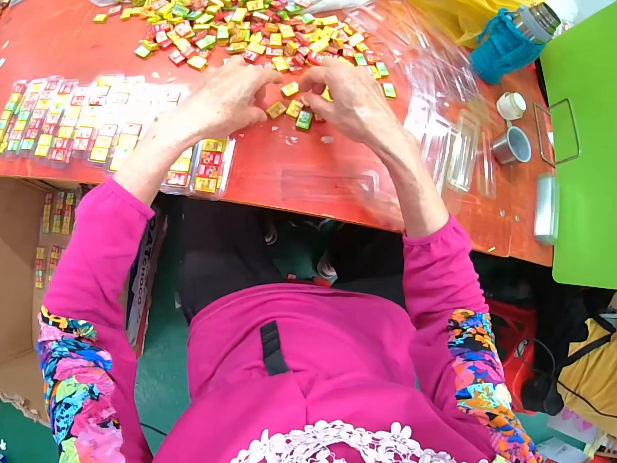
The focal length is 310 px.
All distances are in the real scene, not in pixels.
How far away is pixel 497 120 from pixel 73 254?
651 millimetres

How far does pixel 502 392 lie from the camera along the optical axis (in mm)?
224

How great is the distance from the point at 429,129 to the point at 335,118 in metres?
0.190

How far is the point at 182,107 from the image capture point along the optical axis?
0.248 meters

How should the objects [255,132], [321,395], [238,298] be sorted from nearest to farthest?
[321,395] → [255,132] → [238,298]

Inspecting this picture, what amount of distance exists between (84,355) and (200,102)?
0.247 meters

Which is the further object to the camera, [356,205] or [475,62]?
[475,62]

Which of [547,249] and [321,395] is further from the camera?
[547,249]

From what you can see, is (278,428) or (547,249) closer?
(278,428)

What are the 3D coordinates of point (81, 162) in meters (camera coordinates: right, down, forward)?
(-0.304, -0.101, 0.325)

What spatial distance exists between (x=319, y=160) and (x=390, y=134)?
129mm

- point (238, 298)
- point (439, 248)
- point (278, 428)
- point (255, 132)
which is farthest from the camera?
point (238, 298)

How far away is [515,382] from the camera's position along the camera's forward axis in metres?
0.687

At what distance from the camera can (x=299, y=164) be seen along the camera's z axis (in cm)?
39.2

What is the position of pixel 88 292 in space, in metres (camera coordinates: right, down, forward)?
(-0.191, 0.049, 0.213)

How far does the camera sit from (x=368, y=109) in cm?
29.0

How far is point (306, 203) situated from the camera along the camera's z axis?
389 millimetres

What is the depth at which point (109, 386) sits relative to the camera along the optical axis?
0.188 m

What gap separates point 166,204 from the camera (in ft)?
2.981

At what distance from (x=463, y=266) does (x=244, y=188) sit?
0.899 ft

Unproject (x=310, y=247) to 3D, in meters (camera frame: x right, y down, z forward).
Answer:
(0.007, 0.056, 1.065)

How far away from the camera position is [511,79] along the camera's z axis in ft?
1.728

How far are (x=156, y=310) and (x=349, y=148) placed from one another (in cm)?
83.1
